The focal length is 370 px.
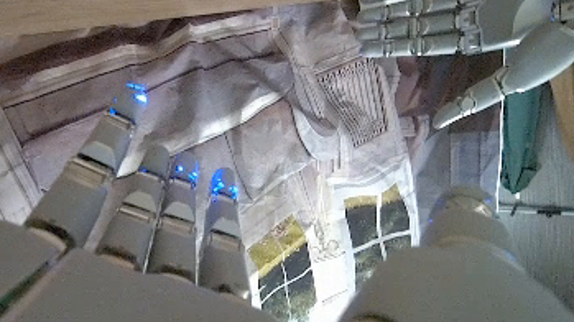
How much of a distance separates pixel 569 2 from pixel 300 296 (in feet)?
2.027

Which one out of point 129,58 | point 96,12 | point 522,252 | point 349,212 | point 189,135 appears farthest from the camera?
point 522,252

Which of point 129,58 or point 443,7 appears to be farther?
point 129,58

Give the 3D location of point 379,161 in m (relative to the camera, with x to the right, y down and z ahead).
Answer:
(0.205, 0.005, 0.941)

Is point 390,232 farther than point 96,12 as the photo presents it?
Yes

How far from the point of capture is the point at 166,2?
550 millimetres

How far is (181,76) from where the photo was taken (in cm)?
65.3

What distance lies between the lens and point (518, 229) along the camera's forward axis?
82.56 inches

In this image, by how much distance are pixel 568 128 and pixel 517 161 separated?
22.4 cm

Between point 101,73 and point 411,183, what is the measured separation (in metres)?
0.783

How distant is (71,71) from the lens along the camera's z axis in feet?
1.692

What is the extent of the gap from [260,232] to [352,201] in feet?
0.949

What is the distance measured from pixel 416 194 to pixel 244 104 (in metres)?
0.576

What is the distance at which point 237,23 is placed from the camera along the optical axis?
2.448 ft

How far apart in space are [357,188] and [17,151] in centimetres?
71.3

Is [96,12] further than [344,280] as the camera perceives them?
No

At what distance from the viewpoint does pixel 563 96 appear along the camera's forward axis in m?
1.780

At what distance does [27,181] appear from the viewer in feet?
1.499

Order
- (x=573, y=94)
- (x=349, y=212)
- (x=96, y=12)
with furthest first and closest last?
(x=573, y=94) → (x=349, y=212) → (x=96, y=12)

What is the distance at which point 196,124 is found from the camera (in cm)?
64.9

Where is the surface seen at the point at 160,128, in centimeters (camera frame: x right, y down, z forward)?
(-22.6, -5.3, 62.6)

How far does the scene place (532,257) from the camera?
2090 millimetres

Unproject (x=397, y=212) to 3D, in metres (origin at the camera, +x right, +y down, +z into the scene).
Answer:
(0.260, 0.123, 0.989)
